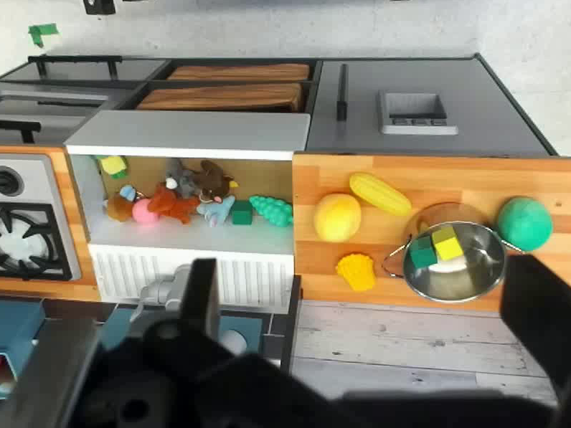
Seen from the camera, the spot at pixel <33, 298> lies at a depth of 89.1 centimetres.
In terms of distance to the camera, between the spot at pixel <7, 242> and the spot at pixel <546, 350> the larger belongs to the spot at pixel <7, 242>.
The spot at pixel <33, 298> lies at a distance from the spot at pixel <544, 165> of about 82.1 centimetres.
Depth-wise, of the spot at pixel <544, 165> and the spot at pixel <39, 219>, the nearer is the spot at pixel <544, 165>.
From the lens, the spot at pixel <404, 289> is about 82.8 centimetres away.
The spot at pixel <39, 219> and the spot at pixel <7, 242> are 7.5 centimetres apart.
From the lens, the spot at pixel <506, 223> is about 70.6 centimetres away.
